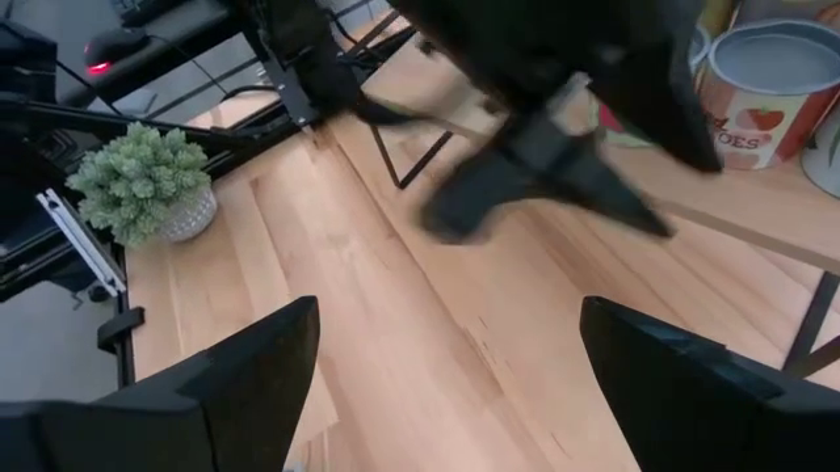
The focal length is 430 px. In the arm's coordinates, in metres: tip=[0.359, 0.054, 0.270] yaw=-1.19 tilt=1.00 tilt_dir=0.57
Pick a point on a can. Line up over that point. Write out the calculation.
Can: pixel (771, 83)
Where the gripper would land: (533, 463)
Gap right in the picture: about 0.159 m
Gap up in the picture: about 0.146 m
Picture right, in the arm's axes = (cos(yaw), sin(yaw)) = (cos(-1.19), sin(-1.19)) = (0.372, -0.928)
Picture up, in the arm's axes = (-sin(yaw), cos(yaw)) = (0.928, 0.372)
Move = gap right * picture right + gap up * picture up = 0.159 * (0.372, -0.928) + 0.146 * (0.928, 0.372) = (0.195, -0.093) m
New position = tip + move = (0.359, 0.054) + (0.195, -0.093) = (0.554, -0.039) m
Length of the move = sqrt(0.195^2 + (-0.093)^2) = 0.216 m
Lined up to begin with (within 0.02 m)? 0.216 >= 0.02, so no
